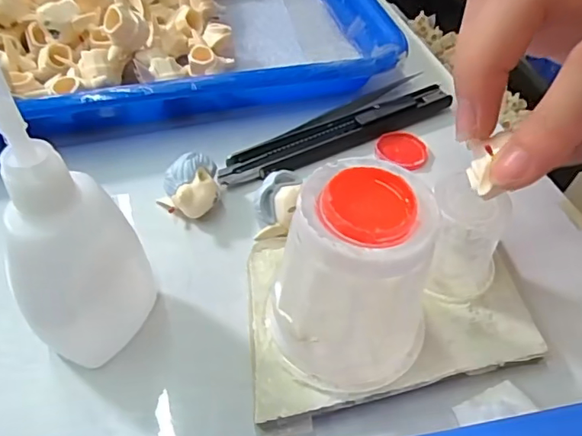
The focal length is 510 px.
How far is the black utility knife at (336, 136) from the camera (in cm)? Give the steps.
Opposite edges: (217, 177), (442, 90)
Physical span across the line of sight ≈ 12.3 cm
Span in the image = sqrt((442 - 217)^2 + (177 - 90)^2) = 241 px
Depth = focal length * physical span / span in the image = 510 * 12.3 / 241 = 26.0 cm
